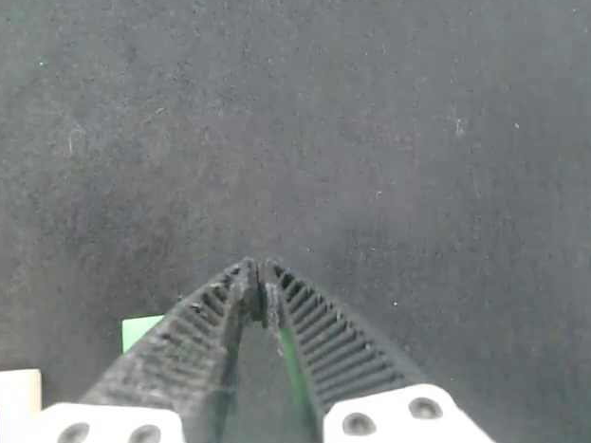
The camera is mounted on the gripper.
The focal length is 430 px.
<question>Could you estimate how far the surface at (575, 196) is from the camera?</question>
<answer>7.6 inches</answer>
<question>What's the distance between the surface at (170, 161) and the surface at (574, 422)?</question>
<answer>7.8 inches</answer>
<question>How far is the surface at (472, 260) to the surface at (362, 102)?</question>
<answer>3.2 inches</answer>
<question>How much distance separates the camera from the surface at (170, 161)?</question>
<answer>7.0 inches</answer>
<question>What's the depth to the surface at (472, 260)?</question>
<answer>7.2 inches</answer>
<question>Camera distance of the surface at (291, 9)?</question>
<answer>7.6 inches</answer>
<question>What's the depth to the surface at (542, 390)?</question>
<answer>7.0 inches</answer>
